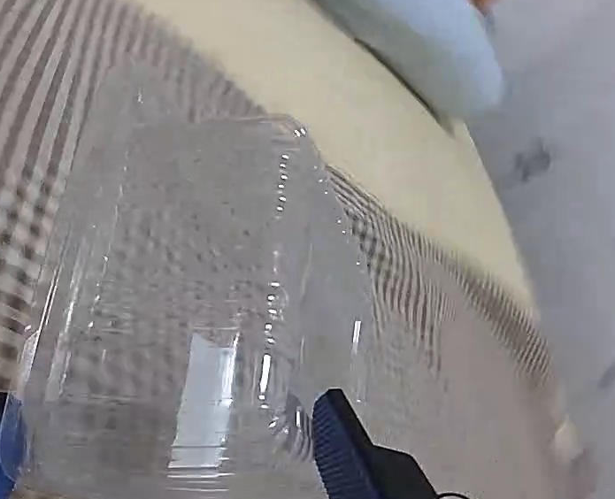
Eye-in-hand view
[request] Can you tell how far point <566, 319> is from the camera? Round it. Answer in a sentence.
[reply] Measured from the camera, point <566, 319> is 61 in away.
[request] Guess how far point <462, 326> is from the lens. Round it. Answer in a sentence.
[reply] Point <462, 326> appears at a camera distance of 29 in.
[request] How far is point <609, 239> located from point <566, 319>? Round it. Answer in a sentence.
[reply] The distance separating point <609, 239> and point <566, 319> is roughly 12 in.
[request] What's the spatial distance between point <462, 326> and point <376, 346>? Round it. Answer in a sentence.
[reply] The straight-line distance between point <462, 326> and point <376, 346> is 11 in.
